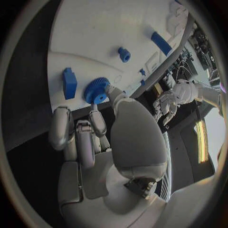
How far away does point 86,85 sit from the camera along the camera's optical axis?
10.9 cm

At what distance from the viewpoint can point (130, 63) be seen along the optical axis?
121mm

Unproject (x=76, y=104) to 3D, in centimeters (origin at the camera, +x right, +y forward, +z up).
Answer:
(-8.2, 13.3, 1.8)

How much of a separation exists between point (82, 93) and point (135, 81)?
0.691 ft

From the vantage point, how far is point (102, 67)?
0.316ft

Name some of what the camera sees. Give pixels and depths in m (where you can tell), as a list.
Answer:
- board [95,28]
- gear [97,91]: 0.117 m
- blue block [70,83]: 0.055 m

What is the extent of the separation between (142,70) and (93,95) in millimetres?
173

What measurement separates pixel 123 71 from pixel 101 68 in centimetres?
6.6

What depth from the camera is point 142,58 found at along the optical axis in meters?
0.127

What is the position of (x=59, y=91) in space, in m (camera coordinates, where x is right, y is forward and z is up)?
(-0.081, 0.077, 0.028)

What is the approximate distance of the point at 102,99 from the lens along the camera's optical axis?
140 millimetres

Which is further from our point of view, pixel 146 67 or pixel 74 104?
pixel 146 67

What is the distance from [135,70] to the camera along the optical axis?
166 millimetres

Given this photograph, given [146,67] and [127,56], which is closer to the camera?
[127,56]

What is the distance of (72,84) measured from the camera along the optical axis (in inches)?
2.28

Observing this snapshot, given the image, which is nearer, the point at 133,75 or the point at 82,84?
the point at 82,84

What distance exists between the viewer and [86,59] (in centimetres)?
6.9

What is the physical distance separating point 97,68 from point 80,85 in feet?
0.123
